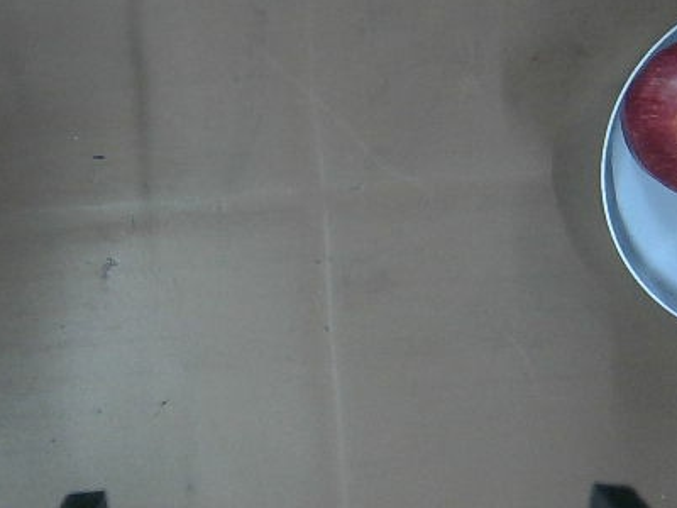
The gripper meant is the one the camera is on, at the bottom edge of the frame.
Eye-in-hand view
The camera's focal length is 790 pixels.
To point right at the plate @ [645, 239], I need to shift 177mm right and 21mm up.
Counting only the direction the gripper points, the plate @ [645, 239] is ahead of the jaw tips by 261mm.
